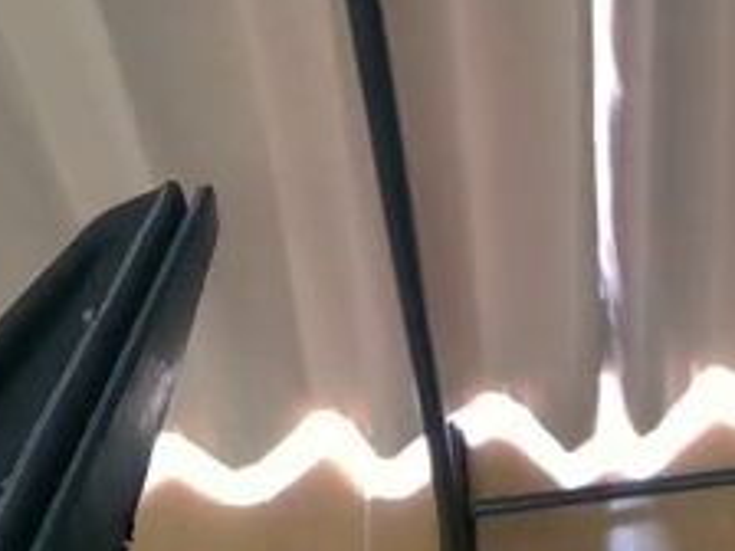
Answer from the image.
does the camera sit more than 50 cm from the point at column 83, row 195
A) Yes
B) No
A
What's the distance from my viewpoint to the point at column 287, row 467?
A) 55.4 cm
B) 26.0 cm
C) 118.1 cm
D) 251.7 cm
C
What distance is there between the point at column 83, row 195 and the point at column 247, row 473?
A) 17.8 cm
B) 39.3 cm
B
The point at column 208, row 372 is how far from the camera?
A) 107.2 cm
B) 415.7 cm
C) 211.1 cm
A
What is the distance between the camera and the point at column 247, row 473?
A) 61.0 cm
B) 117.4 cm
B
Estimate the true distance between the point at column 208, row 372 and the point at column 287, row 467.
A) 17.1 cm
B) 9.1 cm
A
